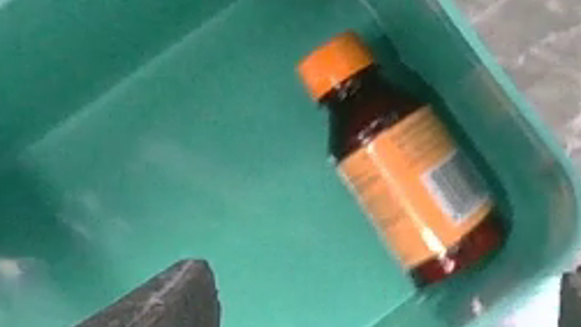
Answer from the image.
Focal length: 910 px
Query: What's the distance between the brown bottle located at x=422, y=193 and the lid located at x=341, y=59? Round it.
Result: 0.06 metres.
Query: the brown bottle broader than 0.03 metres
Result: Yep.
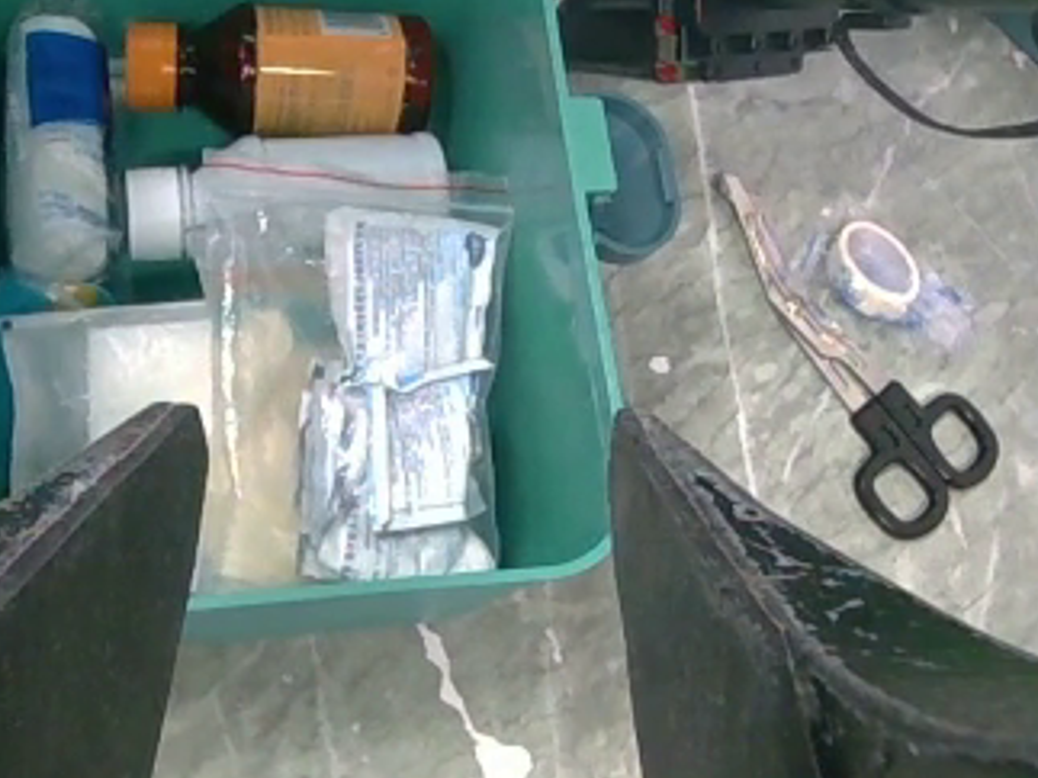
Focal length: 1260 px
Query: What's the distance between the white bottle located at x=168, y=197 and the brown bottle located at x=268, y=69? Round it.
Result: 0.05 metres.
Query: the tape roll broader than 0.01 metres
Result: Yep.
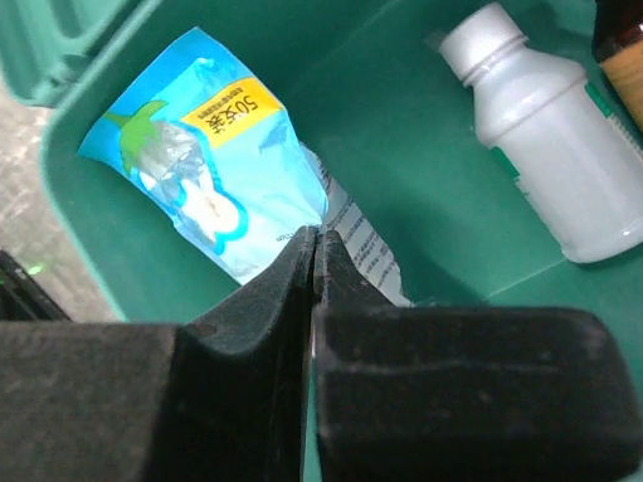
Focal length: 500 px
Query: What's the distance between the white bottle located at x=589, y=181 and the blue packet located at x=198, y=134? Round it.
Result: 0.13 metres.
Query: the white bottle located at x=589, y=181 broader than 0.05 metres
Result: Nope.
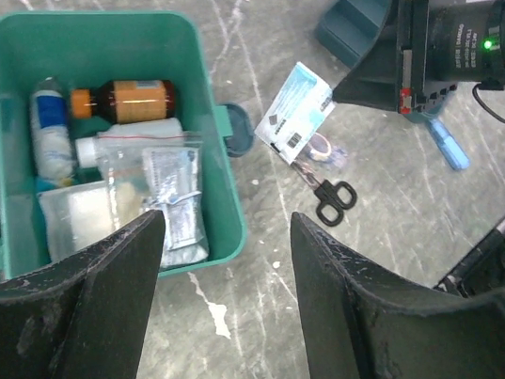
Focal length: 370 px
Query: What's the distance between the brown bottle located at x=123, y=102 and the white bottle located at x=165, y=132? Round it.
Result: 0.05 metres.
